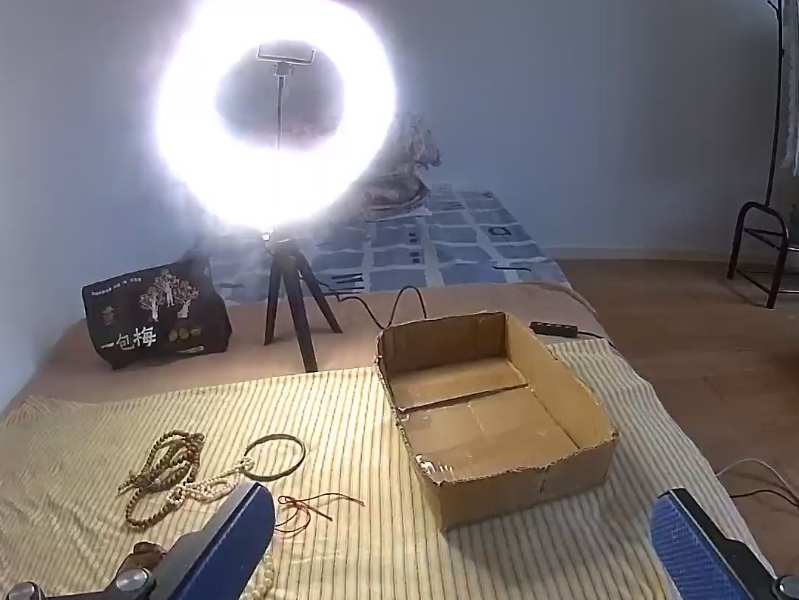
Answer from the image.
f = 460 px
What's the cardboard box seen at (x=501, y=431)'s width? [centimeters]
18.7 cm
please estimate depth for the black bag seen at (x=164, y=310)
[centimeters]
58.1 cm
